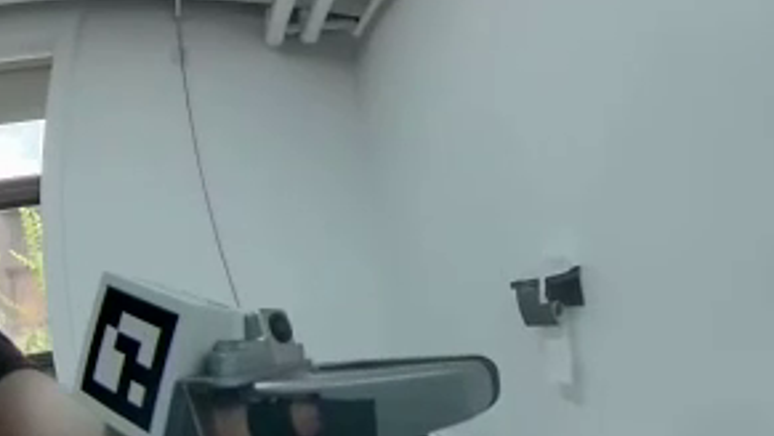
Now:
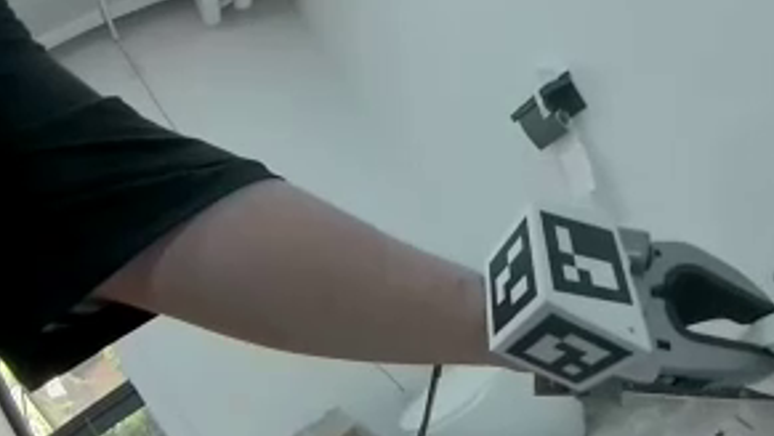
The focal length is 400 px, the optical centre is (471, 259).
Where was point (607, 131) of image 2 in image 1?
[597, 338]
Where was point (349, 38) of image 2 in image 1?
[392, 121]
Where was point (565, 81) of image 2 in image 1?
[572, 275]
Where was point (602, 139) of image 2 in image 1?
[589, 343]
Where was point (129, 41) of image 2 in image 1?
[187, 24]
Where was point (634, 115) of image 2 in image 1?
[625, 337]
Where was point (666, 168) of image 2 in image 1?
[636, 396]
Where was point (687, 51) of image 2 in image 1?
[697, 307]
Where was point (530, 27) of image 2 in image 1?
[561, 210]
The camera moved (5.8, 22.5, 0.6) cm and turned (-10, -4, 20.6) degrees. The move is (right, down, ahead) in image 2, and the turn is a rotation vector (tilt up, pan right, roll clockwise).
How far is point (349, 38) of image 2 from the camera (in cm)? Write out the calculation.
In image 1: (392, 121)
Lens distortion: too large to triangulate
Depth by eye: about 161.5 cm
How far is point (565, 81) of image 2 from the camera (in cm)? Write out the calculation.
In image 1: (572, 275)
Lens distortion: too large to triangulate
Depth by eye: about 97.0 cm
